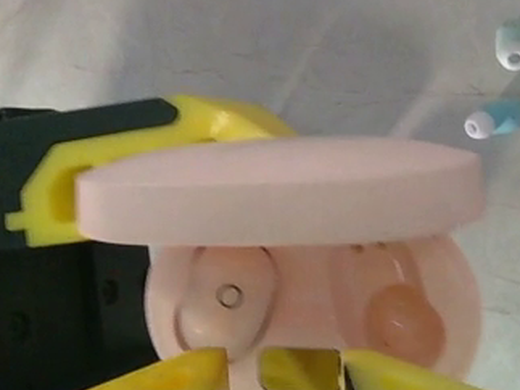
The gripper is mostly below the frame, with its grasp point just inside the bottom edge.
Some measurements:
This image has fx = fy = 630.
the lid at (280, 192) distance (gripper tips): 1.4 in.
